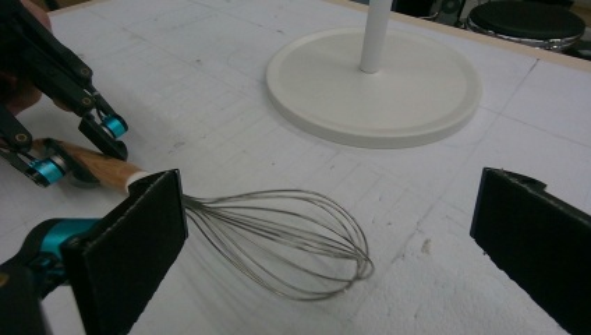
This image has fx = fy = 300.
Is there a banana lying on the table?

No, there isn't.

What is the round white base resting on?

It is resting on the white tabletop.

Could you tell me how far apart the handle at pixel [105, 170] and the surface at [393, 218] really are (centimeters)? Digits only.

19.3

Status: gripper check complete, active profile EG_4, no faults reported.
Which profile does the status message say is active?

The active profile is EG_4.

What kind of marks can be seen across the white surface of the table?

Faint lines, scuffs and smudges

